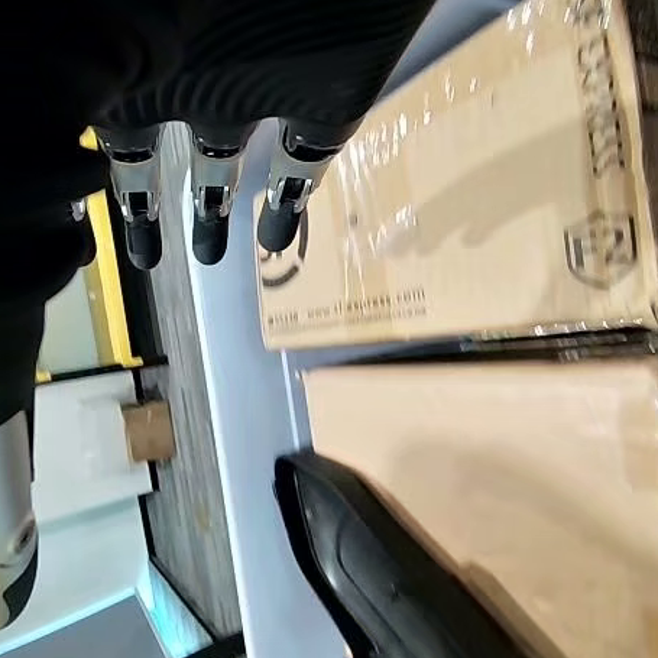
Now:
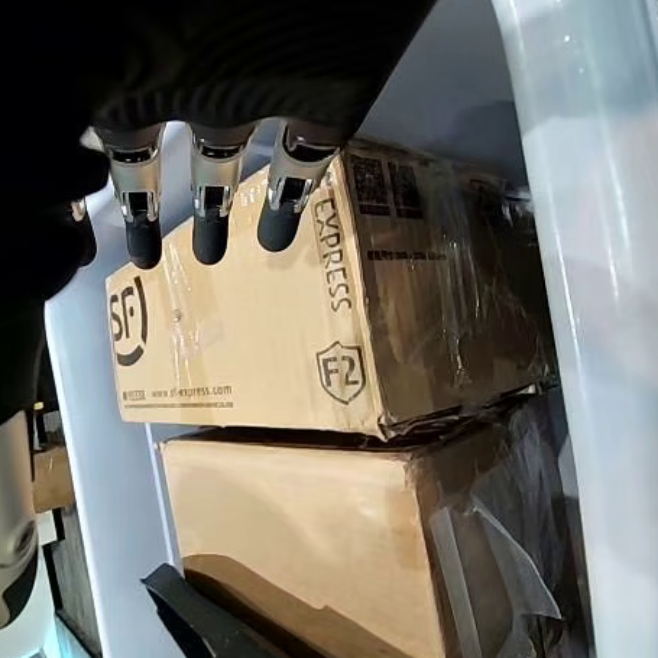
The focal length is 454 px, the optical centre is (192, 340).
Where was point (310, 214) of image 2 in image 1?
[570, 63]
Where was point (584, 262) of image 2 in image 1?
out of view
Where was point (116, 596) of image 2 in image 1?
[252, 520]
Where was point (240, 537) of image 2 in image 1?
[402, 465]
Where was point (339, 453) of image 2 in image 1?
[557, 364]
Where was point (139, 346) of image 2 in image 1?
[294, 264]
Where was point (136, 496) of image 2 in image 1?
[274, 425]
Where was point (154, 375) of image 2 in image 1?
[312, 293]
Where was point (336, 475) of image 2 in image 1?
[549, 390]
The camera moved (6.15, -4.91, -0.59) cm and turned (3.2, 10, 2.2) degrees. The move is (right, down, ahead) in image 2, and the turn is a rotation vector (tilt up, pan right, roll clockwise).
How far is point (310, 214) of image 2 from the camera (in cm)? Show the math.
Match in image 1: (570, 63)
Lens distortion: small
With the camera's turn undone = (570, 63) rotated by (-3.2, -10, -2.2) degrees = (435, 114)
Disparity in x = 435 - 310 = 125 px
Pixels from centre = 435 - 192 = 243 px
Depth = (focal length * move right - pixels from centre * move ahead) / disparity = (454 * 6.15 - 243 * (-0.59)) / 125 = (2792.1 - (-143.37)) / 125 = 2935.47 / 125 = 23.5 cm
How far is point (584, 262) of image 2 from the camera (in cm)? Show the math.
Match in image 1: out of view, so can't triangulate
Depth by eye: about 10.9 cm
